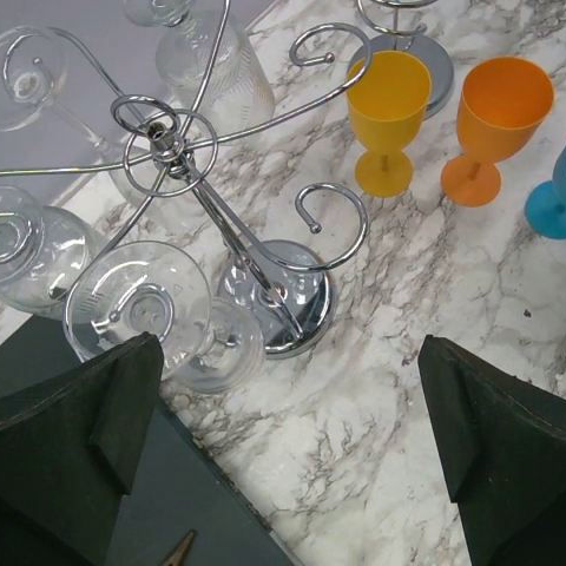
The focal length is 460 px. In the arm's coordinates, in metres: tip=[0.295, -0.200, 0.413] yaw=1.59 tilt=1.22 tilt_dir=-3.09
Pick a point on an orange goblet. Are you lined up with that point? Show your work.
Orange goblet: at (507, 94)
Spot straight below the gripper: (341, 425)
Error right in the picture ≈ 0.185 m
Error up in the picture ≈ 0.315 m
Picture right, in the arm's axes = (cos(yaw), sin(yaw)) = (cos(1.59), sin(1.59)) = (-0.019, 1.000)
Picture up, in the arm's axes = (-sin(yaw), cos(yaw)) = (-1.000, -0.019)
Move = error right × picture right + error up × picture up = 0.185 × (-0.019, 1.000) + 0.315 × (-1.000, -0.019) = (-0.319, 0.179) m
New position = tip + move = (0.295, -0.200) + (-0.319, 0.179) = (-0.024, -0.021) m
Length of the move = √((-0.319)² + 0.179²) = 0.366 m
Lined up (within 0.02 m)? 0.366 ≥ 0.02, so no
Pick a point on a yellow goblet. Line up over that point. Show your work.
Yellow goblet: at (389, 99)
Spot straight below the gripper: (341, 425)
Error right in the picture ≈ 0.066 m
Error up in the picture ≈ 0.324 m
Picture right, in the arm's axes = (cos(yaw), sin(yaw)) = (cos(1.59), sin(1.59)) = (-0.019, 1.000)
Picture up, in the arm's axes = (-sin(yaw), cos(yaw)) = (-1.000, -0.019)
Move = error right × picture right + error up × picture up = 0.066 × (-0.019, 1.000) + 0.324 × (-1.000, -0.019) = (-0.325, 0.060) m
New position = tip + move = (0.295, -0.200) + (-0.325, 0.060) = (-0.030, -0.140) m
Length of the move = √((-0.325)² + 0.060²) = 0.330 m
Already lined up (within 0.02 m)? 0.330 ≥ 0.02, so no
